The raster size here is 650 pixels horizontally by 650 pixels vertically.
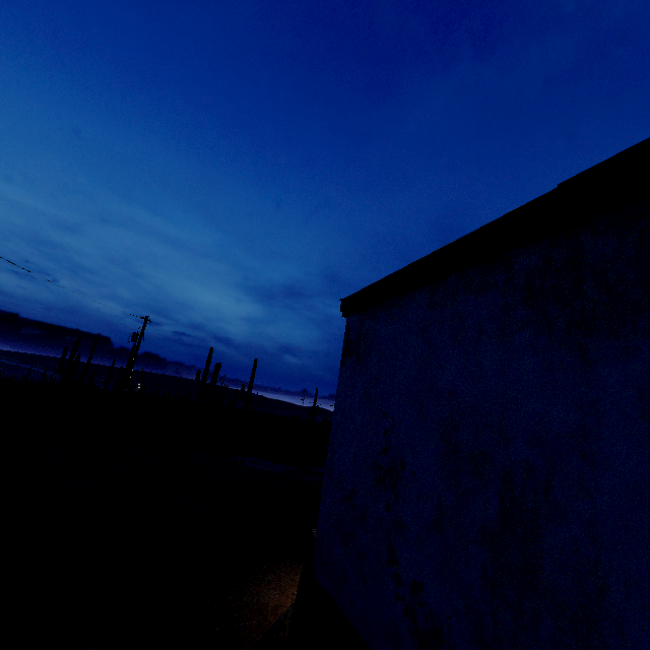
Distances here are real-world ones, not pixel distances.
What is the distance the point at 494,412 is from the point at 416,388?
82 cm

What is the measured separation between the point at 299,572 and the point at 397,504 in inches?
160

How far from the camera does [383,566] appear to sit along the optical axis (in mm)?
2789

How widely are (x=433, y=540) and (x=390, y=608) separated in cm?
76

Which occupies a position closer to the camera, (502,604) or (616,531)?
(616,531)

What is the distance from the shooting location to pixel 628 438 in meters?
1.54

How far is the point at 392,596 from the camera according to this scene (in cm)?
261

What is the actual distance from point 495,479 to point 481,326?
41.7 inches

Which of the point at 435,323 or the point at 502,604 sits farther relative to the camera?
the point at 435,323

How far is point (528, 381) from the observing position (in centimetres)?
204

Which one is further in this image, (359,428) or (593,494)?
(359,428)

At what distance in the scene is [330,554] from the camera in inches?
140

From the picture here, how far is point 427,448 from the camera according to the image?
2666 mm

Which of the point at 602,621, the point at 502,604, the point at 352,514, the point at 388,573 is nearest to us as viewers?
the point at 602,621

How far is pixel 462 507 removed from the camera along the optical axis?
2.24 meters

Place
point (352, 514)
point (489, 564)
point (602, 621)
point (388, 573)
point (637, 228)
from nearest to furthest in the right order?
point (602, 621) < point (637, 228) < point (489, 564) < point (388, 573) < point (352, 514)

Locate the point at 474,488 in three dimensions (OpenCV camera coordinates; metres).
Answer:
(1.01, 1.10, 2.19)

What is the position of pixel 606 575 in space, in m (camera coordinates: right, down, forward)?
(1.29, 1.15, 1.49)

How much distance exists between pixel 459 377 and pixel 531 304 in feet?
2.44

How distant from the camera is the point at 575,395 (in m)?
1.78

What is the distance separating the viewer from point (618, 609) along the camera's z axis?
1.43m

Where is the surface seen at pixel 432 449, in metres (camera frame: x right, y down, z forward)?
(0.86, 1.00, 2.62)

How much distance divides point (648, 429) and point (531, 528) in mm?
810
